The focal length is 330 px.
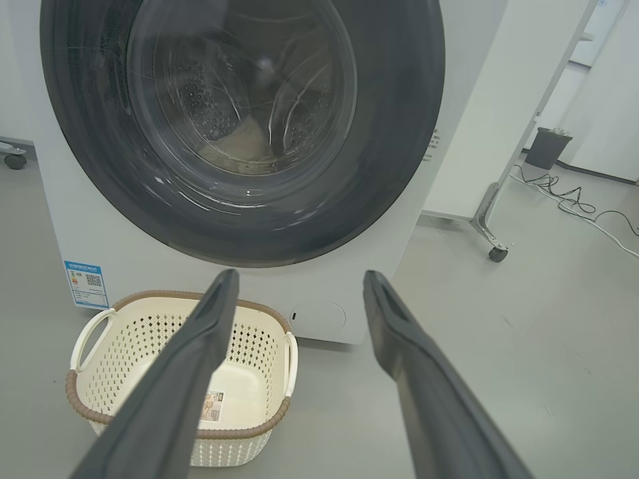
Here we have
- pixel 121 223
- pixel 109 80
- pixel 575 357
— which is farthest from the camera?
pixel 575 357

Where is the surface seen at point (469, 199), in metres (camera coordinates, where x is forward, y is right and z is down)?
(1.285, 0.574, -0.153)

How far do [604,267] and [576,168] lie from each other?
2316 mm

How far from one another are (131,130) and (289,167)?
0.225 m

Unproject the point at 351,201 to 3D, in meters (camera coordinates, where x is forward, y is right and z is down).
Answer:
(0.452, 0.043, -0.052)

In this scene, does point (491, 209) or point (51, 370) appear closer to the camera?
point (51, 370)

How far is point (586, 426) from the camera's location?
2.208 feet

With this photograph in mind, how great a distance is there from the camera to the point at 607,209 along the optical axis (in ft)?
7.155

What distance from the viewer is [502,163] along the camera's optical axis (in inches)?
47.76

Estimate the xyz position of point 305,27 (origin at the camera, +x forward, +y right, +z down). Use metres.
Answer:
(0.385, -0.017, -0.257)

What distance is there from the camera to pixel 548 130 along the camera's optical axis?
9.471 feet

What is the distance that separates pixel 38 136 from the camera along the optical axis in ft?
1.388

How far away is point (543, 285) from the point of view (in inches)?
44.51

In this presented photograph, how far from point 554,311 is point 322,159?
0.947m

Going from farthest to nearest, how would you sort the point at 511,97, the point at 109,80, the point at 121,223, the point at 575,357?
the point at 511,97 > the point at 575,357 > the point at 121,223 > the point at 109,80

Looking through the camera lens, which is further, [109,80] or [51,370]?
[51,370]

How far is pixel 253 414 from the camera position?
53.7cm

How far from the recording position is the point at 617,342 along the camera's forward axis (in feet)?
3.115

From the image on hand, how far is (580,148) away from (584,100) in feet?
1.434

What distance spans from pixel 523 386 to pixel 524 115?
2.871 feet

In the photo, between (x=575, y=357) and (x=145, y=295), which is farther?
(x=575, y=357)

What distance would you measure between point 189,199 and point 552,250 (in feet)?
4.891

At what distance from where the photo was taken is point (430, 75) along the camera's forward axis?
0.366m
